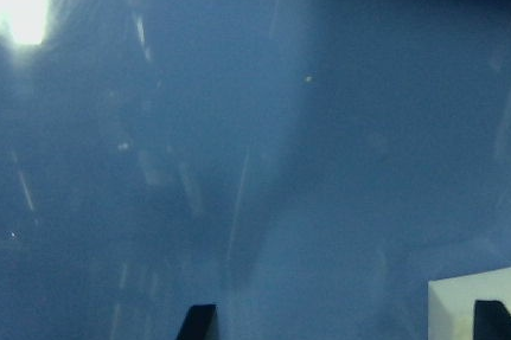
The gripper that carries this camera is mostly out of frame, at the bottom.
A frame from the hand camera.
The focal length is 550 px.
From the wrist camera, does the white block at (452, 295) show up left or right of the gripper? Answer: right
Camera distance of the white block at (452, 295)? Spell it out. Answer: seven inches
